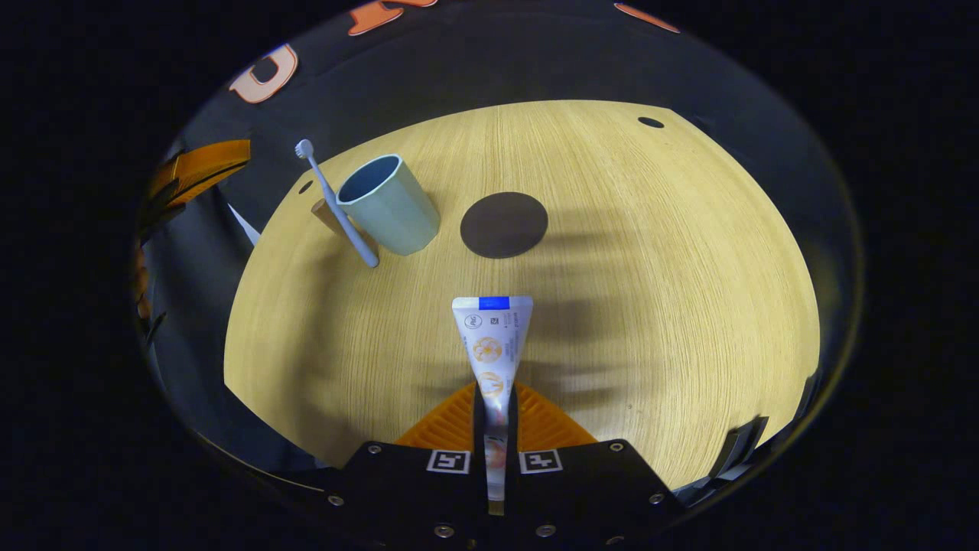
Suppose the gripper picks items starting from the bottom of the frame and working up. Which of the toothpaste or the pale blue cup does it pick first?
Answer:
The toothpaste.
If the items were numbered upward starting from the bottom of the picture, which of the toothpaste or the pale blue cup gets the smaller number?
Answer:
The toothpaste.
